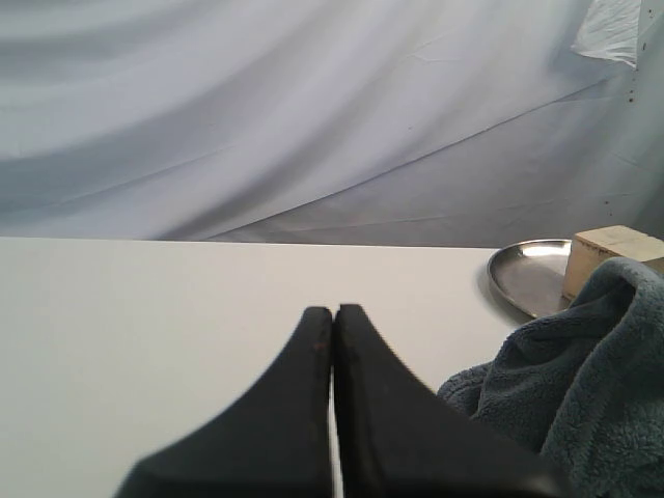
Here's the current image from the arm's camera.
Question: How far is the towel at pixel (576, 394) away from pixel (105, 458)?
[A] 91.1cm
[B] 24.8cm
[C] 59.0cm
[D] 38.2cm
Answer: [B]

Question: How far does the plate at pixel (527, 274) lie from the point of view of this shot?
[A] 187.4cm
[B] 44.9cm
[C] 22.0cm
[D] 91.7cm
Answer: [B]

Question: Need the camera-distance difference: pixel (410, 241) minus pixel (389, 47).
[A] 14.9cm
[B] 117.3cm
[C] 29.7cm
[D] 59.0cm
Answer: [A]

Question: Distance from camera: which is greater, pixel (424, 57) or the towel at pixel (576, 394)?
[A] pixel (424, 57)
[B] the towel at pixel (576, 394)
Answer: [A]

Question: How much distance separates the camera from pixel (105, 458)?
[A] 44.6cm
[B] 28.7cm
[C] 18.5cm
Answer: [B]

